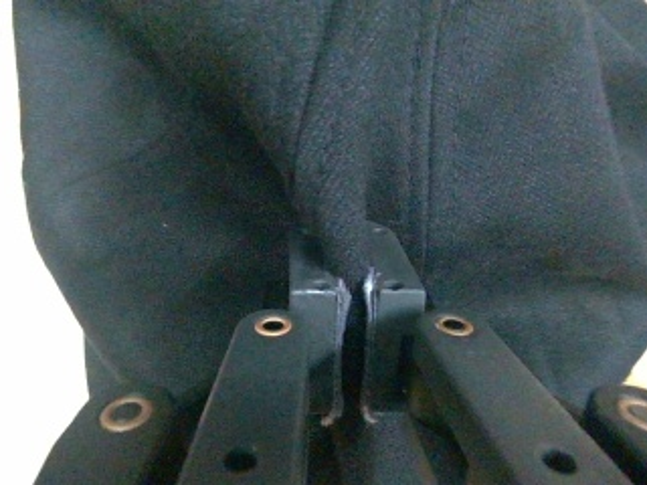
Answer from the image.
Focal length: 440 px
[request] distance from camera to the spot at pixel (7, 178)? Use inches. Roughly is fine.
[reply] 7
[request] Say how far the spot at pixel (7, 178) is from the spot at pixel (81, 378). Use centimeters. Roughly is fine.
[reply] 9
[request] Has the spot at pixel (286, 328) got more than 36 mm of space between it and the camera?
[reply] Yes
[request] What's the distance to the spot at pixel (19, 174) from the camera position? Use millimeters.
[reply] 183
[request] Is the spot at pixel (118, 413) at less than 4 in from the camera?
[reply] Yes
